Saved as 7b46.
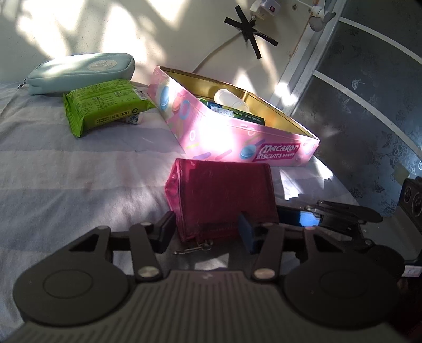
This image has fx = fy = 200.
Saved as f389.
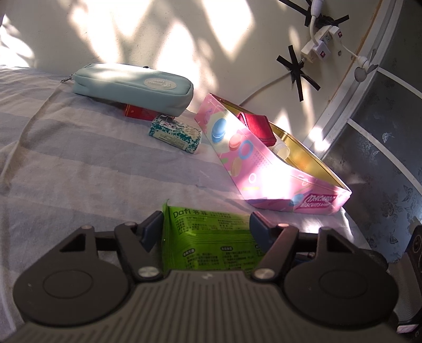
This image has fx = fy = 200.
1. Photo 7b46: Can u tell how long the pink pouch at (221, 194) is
96 mm end to end.
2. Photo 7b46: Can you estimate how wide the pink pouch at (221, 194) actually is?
60 mm
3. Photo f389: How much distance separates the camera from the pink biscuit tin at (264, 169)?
That's 239 mm.
